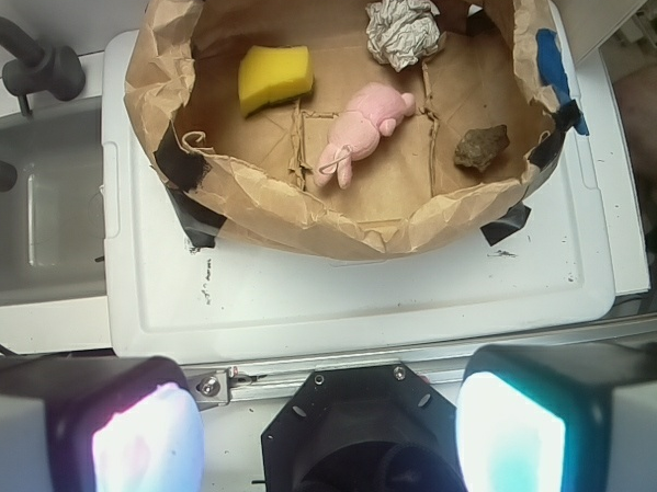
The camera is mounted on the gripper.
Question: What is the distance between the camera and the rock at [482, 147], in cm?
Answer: Approximately 27.2 cm.

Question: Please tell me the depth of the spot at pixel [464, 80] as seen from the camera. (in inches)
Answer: Approximately 12.0 in.

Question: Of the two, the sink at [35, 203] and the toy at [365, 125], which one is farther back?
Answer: The sink.

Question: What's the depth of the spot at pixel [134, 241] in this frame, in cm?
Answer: Approximately 28.7 cm.

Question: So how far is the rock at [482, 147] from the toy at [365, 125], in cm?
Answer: Approximately 9.1 cm.

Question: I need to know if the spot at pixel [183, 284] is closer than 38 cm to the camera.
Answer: Yes.

